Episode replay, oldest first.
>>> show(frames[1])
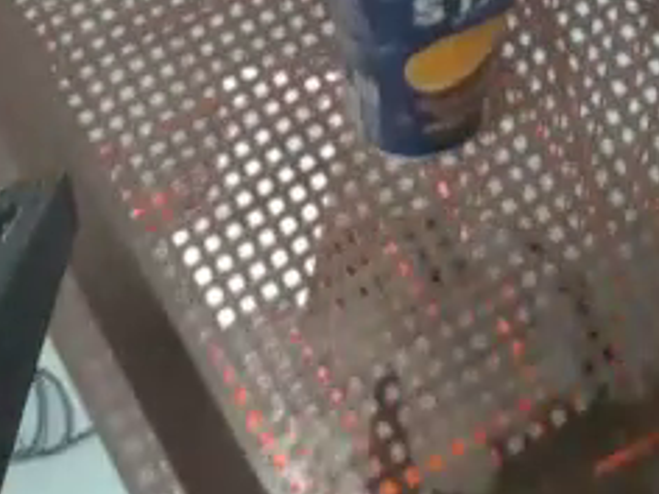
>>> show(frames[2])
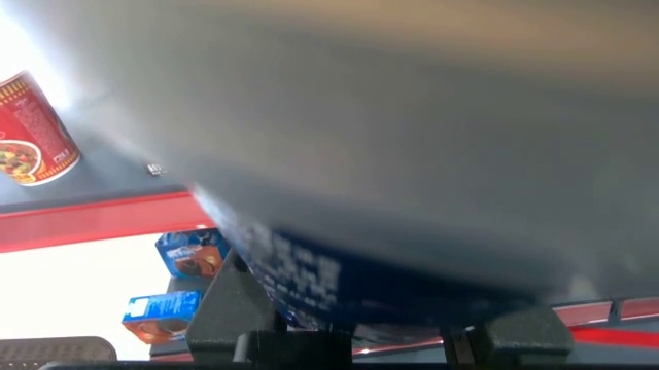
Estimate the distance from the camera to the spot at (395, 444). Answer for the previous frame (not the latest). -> approx. 38.1 centimeters
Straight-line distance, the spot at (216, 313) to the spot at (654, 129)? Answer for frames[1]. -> approx. 21.0 centimeters
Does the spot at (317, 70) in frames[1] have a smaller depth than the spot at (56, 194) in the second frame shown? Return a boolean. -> false
